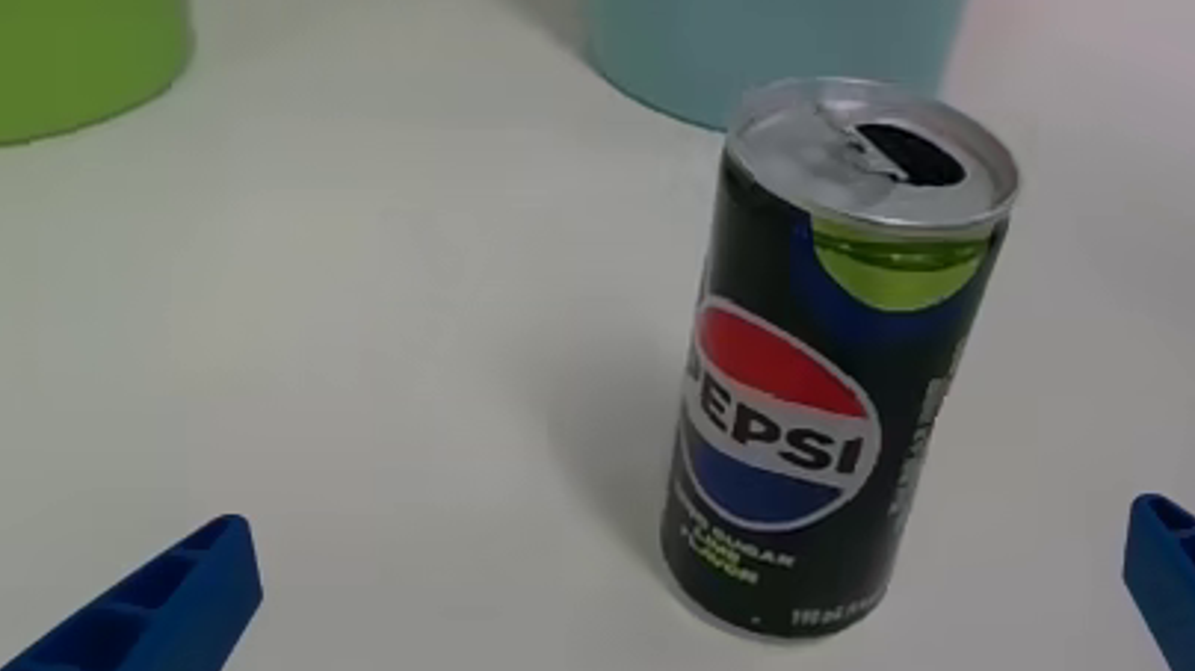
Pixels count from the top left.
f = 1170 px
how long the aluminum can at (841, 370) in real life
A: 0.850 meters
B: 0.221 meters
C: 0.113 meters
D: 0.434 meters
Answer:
C
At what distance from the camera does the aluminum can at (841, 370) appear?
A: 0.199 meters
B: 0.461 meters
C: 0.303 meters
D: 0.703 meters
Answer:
A
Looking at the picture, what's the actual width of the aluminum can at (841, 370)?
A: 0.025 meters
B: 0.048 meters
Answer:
B
